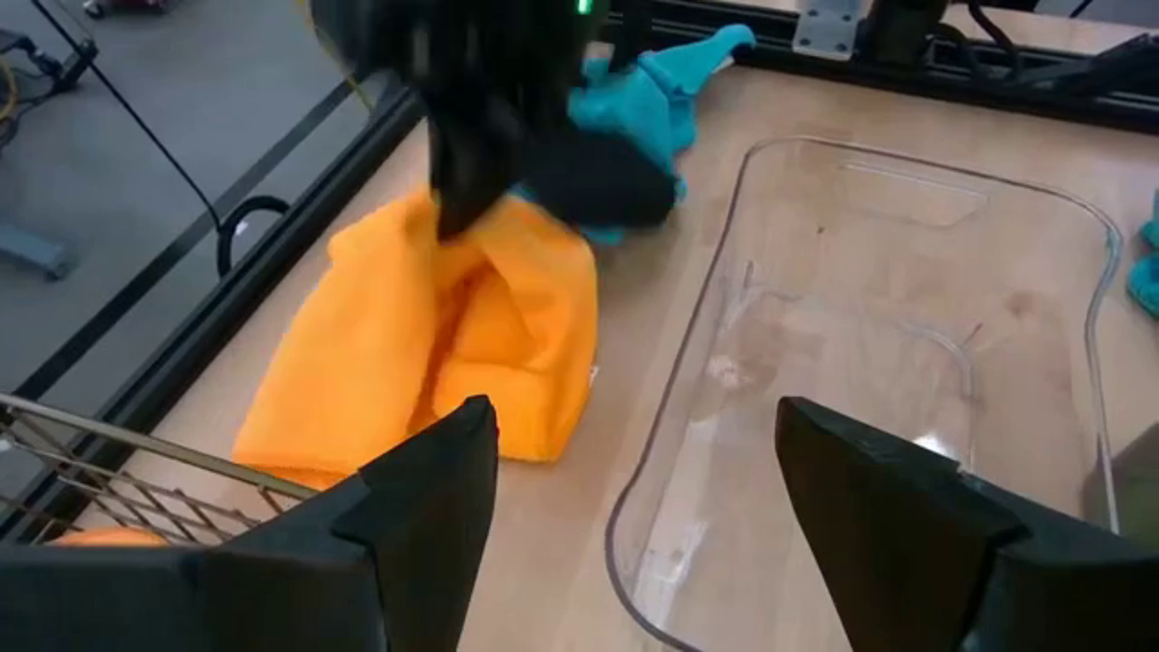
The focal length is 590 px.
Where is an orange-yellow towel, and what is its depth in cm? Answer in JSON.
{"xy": [437, 323], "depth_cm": 33.3}
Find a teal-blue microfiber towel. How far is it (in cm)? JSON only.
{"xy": [634, 102], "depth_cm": 40.5}
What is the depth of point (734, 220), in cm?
42.3
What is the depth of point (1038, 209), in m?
0.42
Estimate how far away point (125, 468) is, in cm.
32.1
